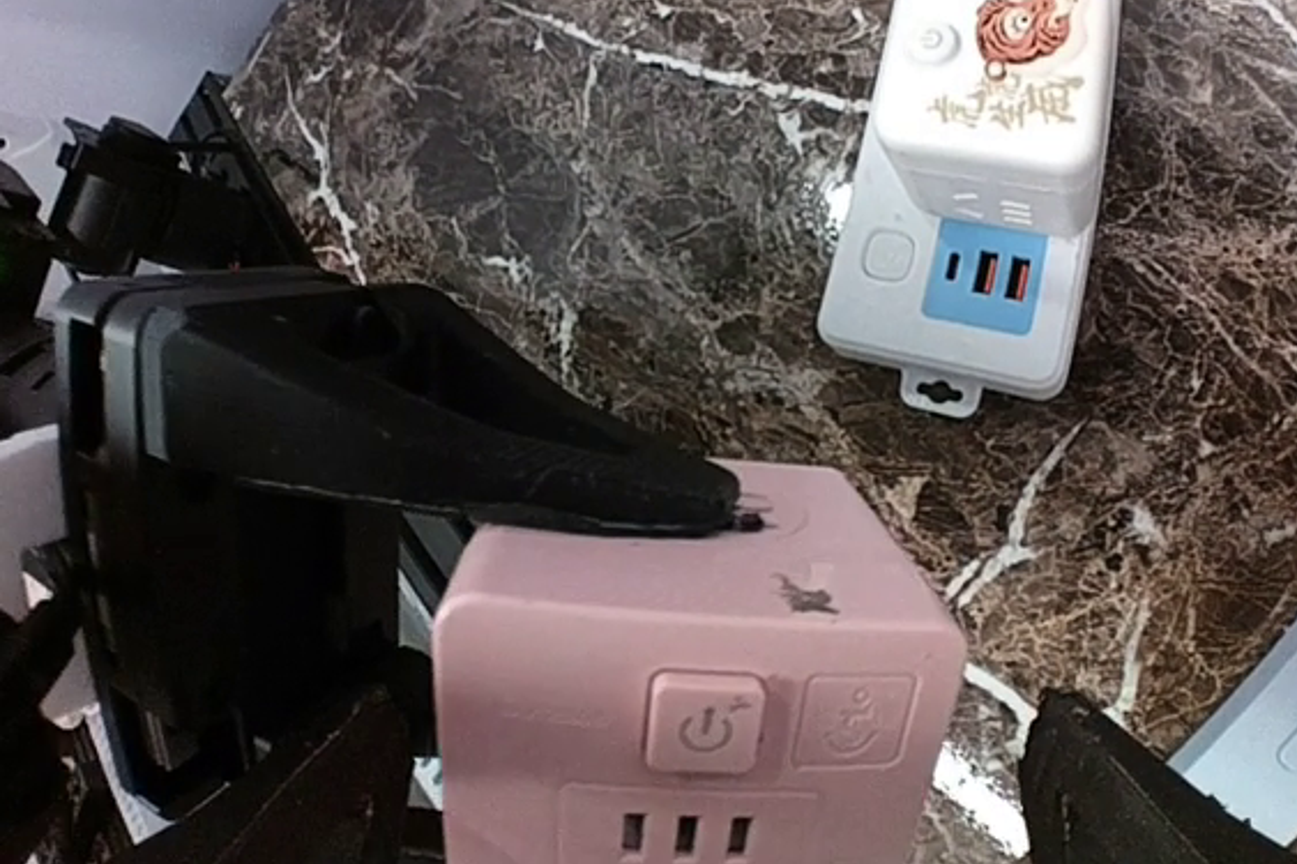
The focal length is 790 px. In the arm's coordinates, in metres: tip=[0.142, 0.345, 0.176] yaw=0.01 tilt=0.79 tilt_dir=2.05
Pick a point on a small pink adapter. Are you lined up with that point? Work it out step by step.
Small pink adapter: pixel (678, 713)
Spot straight below the gripper: (719, 742)
Error right in the picture ≈ 0.004 m
Error up in the picture ≈ 0.008 m
Picture right, in the arm's axes = (cos(yaw), sin(yaw)) = (cos(0.01), sin(0.01)) = (1.000, 0.010)
Picture up, in the arm's axes = (-sin(yaw), cos(yaw)) = (-0.010, 1.000)
Move = error right × picture right + error up × picture up = 0.004 × (1.000, 0.010) + 0.008 × (-0.010, 1.000) = (0.004, 0.008) m
Target = tip + move = (0.142, 0.345) + (0.004, 0.008) = (0.146, 0.353) m
Distance to move = √(0.004² + 0.008²) = 0.009 m
Lined up (within 0.02 m)? 0.009 < 0.02, so yes
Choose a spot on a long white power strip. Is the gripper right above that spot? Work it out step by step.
Long white power strip: pixel (959, 268)
Spot straight below the gripper: (719, 742)
Error right in the picture ≈ 0.017 m
Error up in the picture ≈ 0.103 m
Picture right, in the arm's axes = (cos(yaw), sin(yaw)) = (cos(0.01), sin(0.01)) = (1.000, 0.010)
Picture up, in the arm's axes = (-sin(yaw), cos(yaw)) = (-0.010, 1.000)
Move = error right × picture right + error up × picture up = 0.017 × (1.000, 0.010) + 0.103 × (-0.010, 1.000) = (0.016, 0.103) m
Target = tip + move = (0.142, 0.345) + (0.016, 0.103) = (0.158, 0.448) m
Distance to move = √(0.016² + 0.103²) = 0.104 m
Lined up (within 0.02 m)? 0.104 ≥ 0.02, so no
